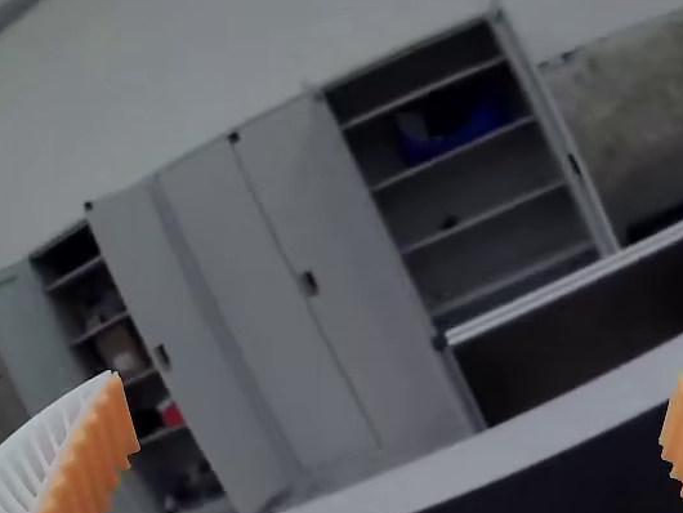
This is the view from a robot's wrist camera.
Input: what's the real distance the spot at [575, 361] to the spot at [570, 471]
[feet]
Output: ~3.0 feet
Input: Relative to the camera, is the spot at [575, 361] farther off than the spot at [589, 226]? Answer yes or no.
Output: no
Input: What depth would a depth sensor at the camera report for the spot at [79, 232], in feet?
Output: ~13.0 feet
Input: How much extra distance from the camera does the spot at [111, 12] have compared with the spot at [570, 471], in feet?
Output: ~10.0 feet
